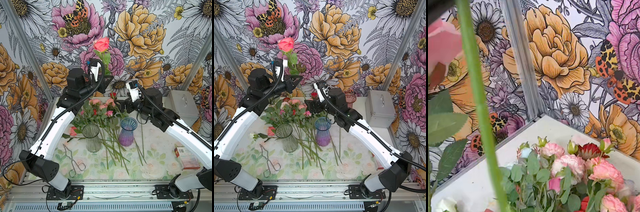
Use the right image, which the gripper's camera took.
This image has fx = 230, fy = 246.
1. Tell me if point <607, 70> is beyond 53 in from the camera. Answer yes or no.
No
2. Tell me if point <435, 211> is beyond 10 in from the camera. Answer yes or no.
Yes
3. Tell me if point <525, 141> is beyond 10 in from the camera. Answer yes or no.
Yes
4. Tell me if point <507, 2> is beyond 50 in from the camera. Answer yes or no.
No
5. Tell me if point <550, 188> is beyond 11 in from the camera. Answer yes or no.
Yes
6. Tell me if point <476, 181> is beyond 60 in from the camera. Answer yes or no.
No
